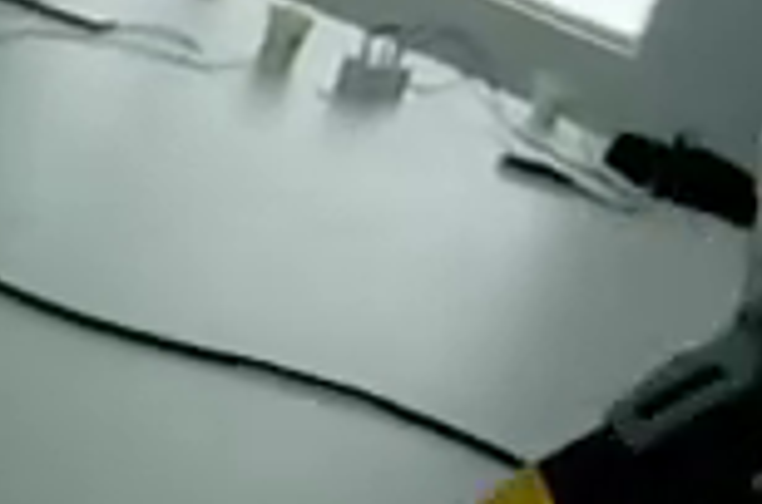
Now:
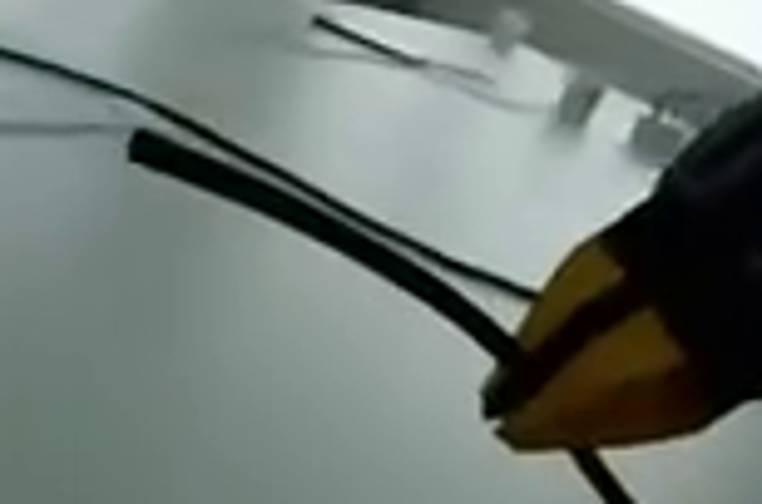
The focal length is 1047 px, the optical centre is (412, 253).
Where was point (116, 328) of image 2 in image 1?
out of view
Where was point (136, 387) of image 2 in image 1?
out of view
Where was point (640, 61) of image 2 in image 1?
out of view
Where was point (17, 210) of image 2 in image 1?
out of view
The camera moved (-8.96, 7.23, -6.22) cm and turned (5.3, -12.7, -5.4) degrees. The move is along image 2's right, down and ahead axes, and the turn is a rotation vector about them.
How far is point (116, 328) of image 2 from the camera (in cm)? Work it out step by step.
Match in image 1: out of view, so can't triangulate
Depth ≈ 42.2 cm
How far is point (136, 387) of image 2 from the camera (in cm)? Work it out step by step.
Match in image 1: out of view, so can't triangulate
Depth ≈ 38.6 cm
